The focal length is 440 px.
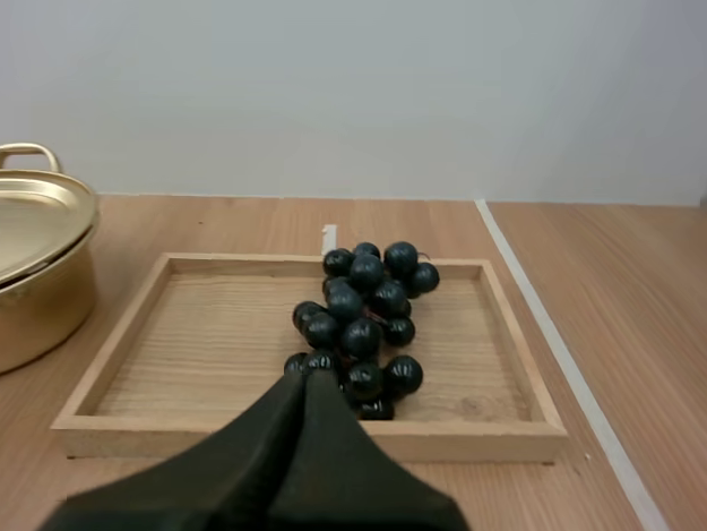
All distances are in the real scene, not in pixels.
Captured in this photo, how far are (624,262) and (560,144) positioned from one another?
5.62 inches

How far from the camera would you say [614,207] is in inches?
19.43

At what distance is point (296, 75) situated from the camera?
41.7cm

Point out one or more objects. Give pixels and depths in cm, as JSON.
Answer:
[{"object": "wooden tray", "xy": [187, 345], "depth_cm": 28.8}]

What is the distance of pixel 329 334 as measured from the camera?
0.238m

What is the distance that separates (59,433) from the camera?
221 millimetres

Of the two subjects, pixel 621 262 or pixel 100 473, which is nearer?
pixel 100 473

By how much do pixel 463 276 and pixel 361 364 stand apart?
0.508 feet

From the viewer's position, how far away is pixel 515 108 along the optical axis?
0.438 meters

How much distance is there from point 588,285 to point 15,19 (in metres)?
0.546

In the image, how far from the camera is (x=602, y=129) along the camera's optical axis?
0.452m

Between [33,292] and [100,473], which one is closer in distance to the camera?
[100,473]

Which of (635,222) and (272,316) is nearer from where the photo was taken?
(272,316)

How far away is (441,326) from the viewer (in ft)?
1.020

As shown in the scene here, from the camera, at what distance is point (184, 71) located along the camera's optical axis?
0.413 metres

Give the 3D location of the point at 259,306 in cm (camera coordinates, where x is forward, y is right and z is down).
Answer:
(32.2, -6.9, 3.0)

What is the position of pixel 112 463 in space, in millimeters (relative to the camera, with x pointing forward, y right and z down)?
(229, -127, 104)

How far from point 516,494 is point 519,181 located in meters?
0.353
